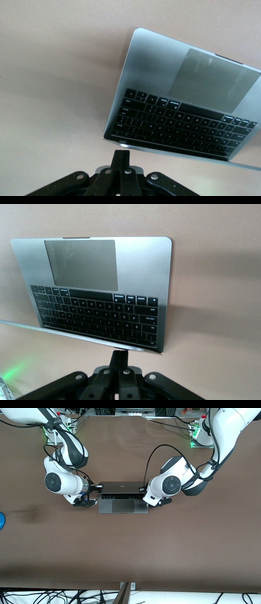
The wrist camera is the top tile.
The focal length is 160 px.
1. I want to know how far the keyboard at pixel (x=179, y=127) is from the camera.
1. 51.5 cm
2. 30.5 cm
2. 30.5 cm
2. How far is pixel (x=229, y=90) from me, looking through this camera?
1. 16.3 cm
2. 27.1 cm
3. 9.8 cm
2. 27.1 cm
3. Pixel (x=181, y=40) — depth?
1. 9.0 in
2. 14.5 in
1. 9.0 in
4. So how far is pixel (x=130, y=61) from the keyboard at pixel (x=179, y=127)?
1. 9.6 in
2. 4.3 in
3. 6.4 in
3. 6.4 in
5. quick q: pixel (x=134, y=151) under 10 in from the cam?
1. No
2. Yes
1. No
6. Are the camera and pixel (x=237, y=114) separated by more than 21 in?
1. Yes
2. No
2. No
